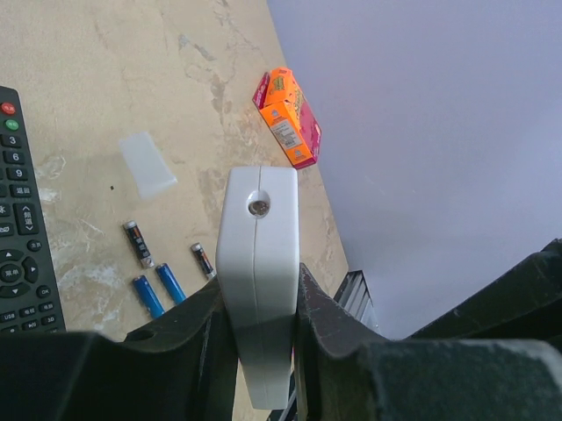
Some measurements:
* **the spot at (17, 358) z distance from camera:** 31mm
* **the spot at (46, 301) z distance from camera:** 202mm
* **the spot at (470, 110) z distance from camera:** 630mm
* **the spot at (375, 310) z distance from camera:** 829mm
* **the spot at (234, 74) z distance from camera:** 502mm
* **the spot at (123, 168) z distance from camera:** 297mm
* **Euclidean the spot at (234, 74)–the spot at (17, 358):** 522mm
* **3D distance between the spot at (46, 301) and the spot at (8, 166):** 85mm
